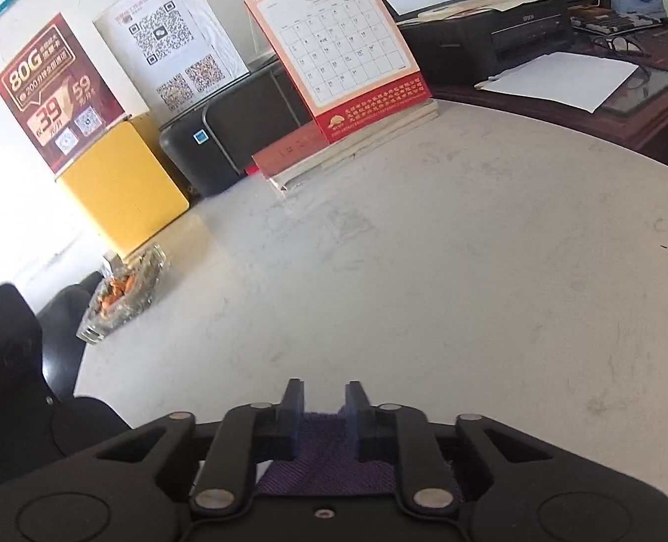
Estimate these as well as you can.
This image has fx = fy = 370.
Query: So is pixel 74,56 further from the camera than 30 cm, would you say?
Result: Yes
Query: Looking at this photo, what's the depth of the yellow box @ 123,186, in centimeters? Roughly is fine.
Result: About 56 cm from the camera.
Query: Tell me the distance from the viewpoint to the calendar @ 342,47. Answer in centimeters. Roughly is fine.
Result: Roughly 40 cm.
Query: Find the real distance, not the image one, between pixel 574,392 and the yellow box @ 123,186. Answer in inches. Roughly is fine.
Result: Roughly 26 in in a straight line.
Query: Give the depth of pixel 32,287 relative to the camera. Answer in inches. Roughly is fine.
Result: It's roughly 29 in from the lens.
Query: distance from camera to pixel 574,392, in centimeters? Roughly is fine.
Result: I'd estimate 15 cm.
